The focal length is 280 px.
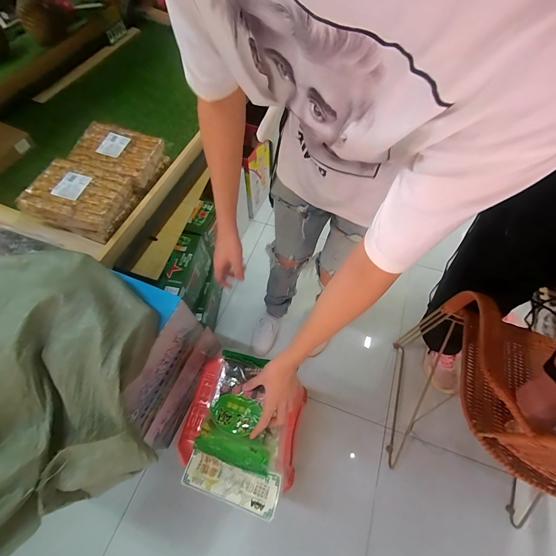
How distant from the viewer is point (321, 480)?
1012 mm

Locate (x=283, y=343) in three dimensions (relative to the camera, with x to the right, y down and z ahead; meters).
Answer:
(0.023, 0.283, 1.219)

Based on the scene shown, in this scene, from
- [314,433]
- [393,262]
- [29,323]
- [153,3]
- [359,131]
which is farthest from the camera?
[153,3]

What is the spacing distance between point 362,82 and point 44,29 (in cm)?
158.4

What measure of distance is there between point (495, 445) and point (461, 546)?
0.541 metres

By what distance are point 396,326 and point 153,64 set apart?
1.535 metres

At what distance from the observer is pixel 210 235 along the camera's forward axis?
1.108 m

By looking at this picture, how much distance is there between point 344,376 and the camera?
3.831 feet

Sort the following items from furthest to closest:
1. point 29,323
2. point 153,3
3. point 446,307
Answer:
point 153,3
point 446,307
point 29,323

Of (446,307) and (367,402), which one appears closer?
(446,307)

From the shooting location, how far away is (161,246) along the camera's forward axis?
100.5 cm

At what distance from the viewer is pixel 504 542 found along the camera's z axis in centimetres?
90.9

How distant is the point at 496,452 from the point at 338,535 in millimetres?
606

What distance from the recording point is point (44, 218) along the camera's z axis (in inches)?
27.08

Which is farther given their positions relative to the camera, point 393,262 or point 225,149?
point 225,149

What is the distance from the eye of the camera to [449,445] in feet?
3.423

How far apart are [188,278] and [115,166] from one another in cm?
39.9

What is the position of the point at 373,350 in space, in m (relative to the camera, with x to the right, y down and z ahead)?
(0.404, 0.307, 1.196)

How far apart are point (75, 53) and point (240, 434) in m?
1.451

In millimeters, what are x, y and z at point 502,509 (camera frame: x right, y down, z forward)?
(751, 775, 944)

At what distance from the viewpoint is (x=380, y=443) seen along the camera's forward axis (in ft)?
3.478

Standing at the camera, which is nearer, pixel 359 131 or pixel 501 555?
pixel 359 131

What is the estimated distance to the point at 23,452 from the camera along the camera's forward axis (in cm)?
47.4
